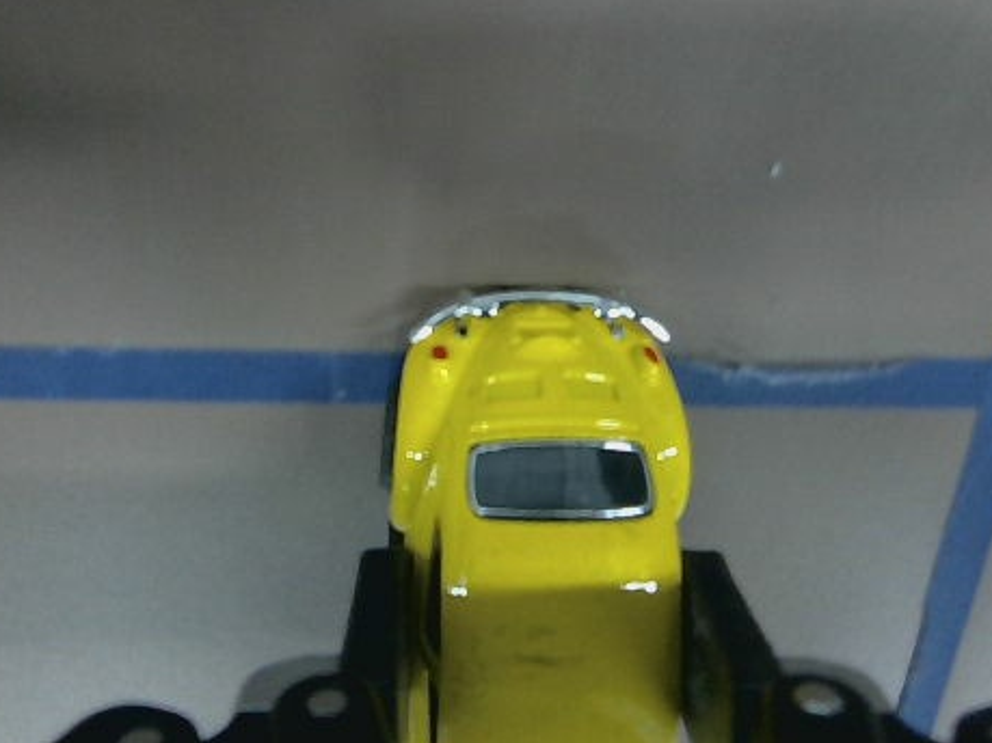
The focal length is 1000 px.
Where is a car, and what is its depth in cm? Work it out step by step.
Pixel: (543, 430)
Opposite edges: (392, 528), (677, 528)
Apparent size = 677 - 392 = 285 px
Actual size ≈ 4.3 cm
Distance = focal length × actual size / apparent size = 1000 × 4.3 / 285 = 15.1 cm
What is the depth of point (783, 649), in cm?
20.0
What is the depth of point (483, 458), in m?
0.139
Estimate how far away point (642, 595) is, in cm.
13.0
